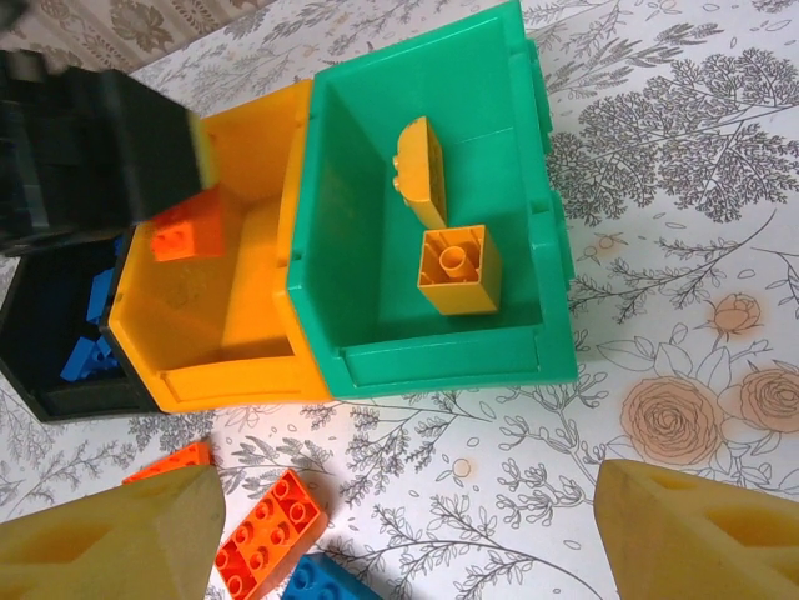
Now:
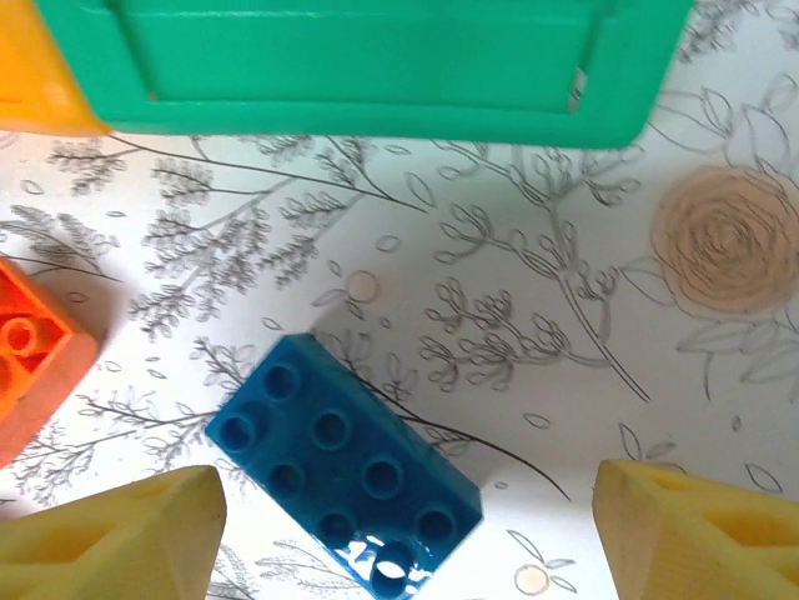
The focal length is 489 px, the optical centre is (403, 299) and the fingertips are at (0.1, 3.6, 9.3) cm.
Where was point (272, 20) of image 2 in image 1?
[407, 350]
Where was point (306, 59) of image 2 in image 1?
[420, 363]
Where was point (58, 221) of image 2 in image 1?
[304, 444]
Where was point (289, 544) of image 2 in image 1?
out of view
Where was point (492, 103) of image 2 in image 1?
[502, 371]
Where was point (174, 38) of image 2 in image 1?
[364, 362]
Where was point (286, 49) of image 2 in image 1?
[411, 361]
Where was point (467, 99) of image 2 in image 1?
[490, 371]
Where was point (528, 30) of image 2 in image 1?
[508, 343]
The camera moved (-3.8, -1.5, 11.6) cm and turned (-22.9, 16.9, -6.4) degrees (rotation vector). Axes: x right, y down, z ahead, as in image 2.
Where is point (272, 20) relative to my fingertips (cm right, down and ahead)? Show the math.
In image 1: (407, 350)
Lens distortion: small
Corrected for the turn = (407, 350) rotated by (22.9, -16.9, 6.4) degrees = (260, 138)
Disparity in y = 138 - 20 = 118 px
Pixels from centre = 138 - 299 = -161 px
Depth = (focal length * move down - pixels from centre * move ahead) / disparity = (489 * (-1.5) - (-161) * 11.6) / 118 = (-733.5 - (-1867.6)) / 118 = 1134.1 / 118 = 9.6 cm
Right of the camera = (x - centre x) * depth / focal length = (272 - 403) * 9.6 / 489 = -2.6 cm
Down from the camera = (y - centre y) * depth / focal length = (20 - 299) * 9.6 / 489 = -5.5 cm
Offset = (right, down, depth) - fingertips = (-2.6, -5.5, 9.6) - (0.1, 3.6, 9.3) = (-2.7, -9.1, 0.3) cm
Between the fingers? no
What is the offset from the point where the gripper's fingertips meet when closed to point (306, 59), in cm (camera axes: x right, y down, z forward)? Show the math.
In image 1: (420, 363)
Lens distortion: small
Corrected for the turn = (420, 363) rotated by (22.9, -16.9, 6.4) degrees = (273, 154)
Disparity in y = 154 - 59 = 95 px
Pixels from centre = 154 - 299 = -145 px
Depth = (focal length * move down - pixels from centre * move ahead) / disparity = (489 * (-1.5) - (-145) * 11.6) / 95 = (-733.5 - (-1682)) / 95 = 948.5 / 95 = 10.0 cm
Right of the camera = (x - centre x) * depth / focal length = (306 - 403) * 10.0 / 489 = -2.0 cm
Down from the camera = (y - centre y) * depth / focal length = (59 - 299) * 10.0 / 489 = -4.9 cm
Offset = (right, down, depth) - fingertips = (-2.0, -4.9, 10.0) - (0.1, 3.6, 9.3) = (-2.1, -8.5, 0.7) cm
Between the fingers? no
